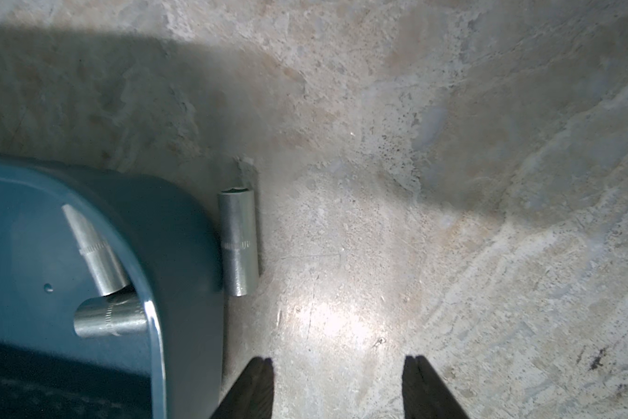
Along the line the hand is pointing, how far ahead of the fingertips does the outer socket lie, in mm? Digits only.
55
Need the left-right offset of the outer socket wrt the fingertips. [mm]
left 43
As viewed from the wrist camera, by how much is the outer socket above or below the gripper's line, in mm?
up 4
